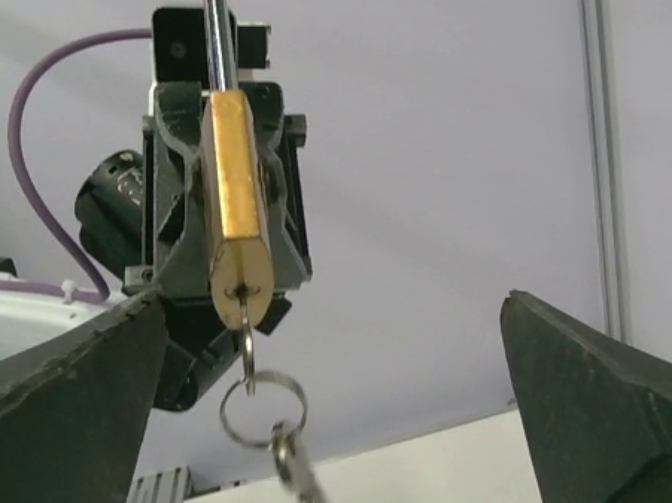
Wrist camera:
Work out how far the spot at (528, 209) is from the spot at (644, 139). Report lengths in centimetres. around 18.2 centimetres
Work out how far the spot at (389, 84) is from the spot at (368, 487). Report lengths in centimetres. around 55.0 centimetres
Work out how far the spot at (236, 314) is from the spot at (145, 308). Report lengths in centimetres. around 2.7 centimetres
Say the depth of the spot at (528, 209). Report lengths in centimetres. around 86.3 centimetres
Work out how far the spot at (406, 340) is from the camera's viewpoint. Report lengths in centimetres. around 90.4 centimetres
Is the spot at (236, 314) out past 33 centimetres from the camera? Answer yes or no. no
